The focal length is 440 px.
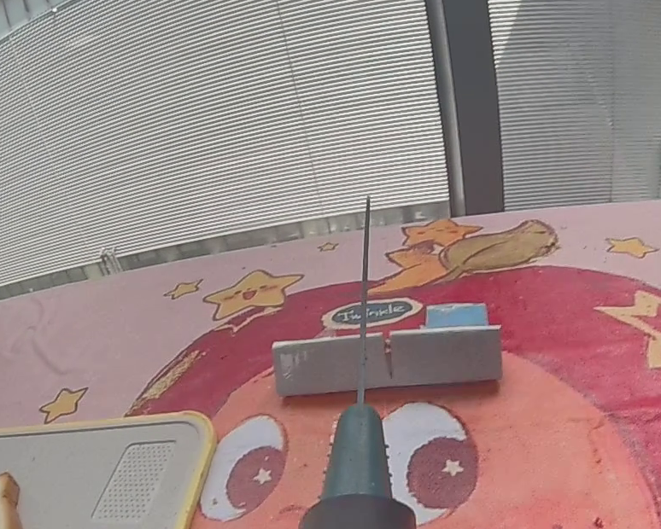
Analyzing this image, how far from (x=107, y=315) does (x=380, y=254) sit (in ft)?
0.83

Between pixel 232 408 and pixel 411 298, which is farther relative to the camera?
pixel 411 298

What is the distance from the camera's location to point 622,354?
0.20m

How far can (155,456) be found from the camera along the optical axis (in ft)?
0.65

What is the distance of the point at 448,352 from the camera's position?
0.20m

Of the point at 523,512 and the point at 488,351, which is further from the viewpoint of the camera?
the point at 488,351

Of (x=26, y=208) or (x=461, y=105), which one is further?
(x=26, y=208)

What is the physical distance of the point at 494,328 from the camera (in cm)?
19.7

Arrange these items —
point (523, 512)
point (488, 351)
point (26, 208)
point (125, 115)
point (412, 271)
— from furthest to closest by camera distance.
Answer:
point (26, 208) → point (125, 115) → point (412, 271) → point (488, 351) → point (523, 512)

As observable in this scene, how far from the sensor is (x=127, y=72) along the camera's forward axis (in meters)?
0.81

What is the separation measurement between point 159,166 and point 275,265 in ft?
1.95

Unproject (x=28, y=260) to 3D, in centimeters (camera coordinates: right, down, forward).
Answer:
(-76.2, -3.4, 101.6)

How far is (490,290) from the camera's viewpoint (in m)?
0.29

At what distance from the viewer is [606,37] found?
64.2 centimetres

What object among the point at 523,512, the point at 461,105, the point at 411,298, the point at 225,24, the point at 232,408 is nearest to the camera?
the point at 523,512

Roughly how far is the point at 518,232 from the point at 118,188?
827 mm

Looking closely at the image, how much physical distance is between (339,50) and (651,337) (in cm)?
70.3

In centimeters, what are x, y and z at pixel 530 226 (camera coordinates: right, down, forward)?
(17.6, -3.8, 37.7)

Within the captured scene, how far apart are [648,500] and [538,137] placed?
74.5 cm

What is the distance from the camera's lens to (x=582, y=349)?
21.2 cm

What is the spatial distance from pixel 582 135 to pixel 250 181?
624 mm

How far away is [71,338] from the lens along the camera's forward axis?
14.15 inches

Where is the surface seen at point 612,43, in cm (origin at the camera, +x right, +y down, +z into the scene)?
(46.2, -39.2, 64.3)
